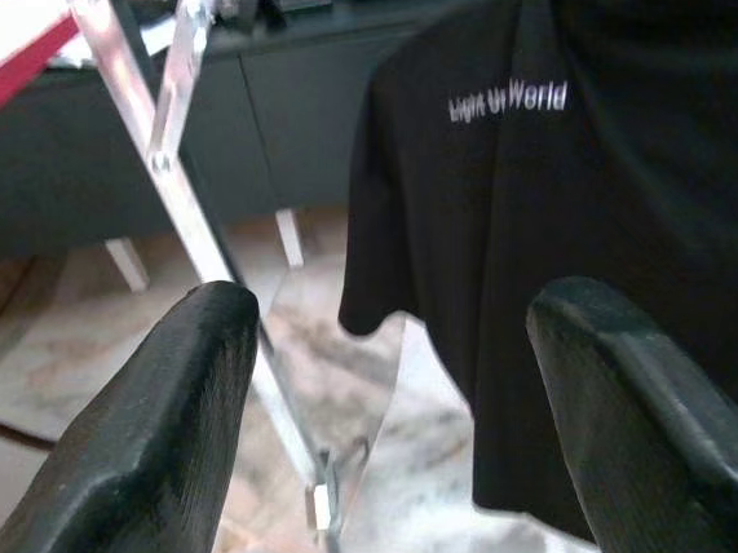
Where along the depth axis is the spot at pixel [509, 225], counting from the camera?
36.9 centimeters

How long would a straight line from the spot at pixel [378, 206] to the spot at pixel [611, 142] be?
21.5 centimeters

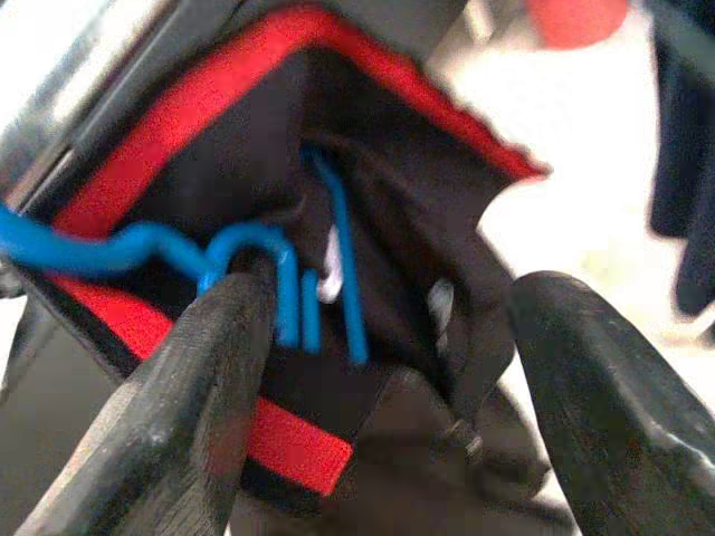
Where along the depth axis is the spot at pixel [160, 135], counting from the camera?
10.6 centimeters

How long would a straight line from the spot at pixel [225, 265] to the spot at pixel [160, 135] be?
3.5 centimeters

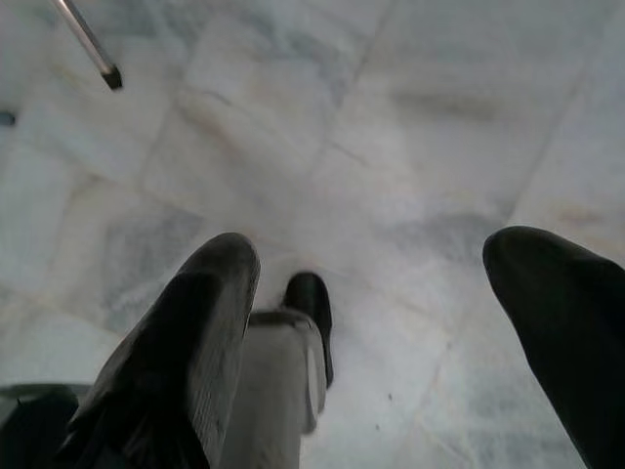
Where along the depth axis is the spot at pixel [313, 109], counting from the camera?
65.6 centimeters

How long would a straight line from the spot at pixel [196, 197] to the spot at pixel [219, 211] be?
4.7 centimeters

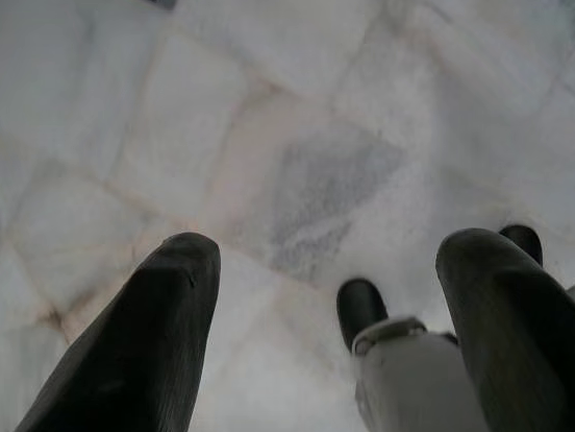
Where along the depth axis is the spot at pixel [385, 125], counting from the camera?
62.8 centimeters

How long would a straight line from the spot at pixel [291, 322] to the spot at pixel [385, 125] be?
32.8 centimeters

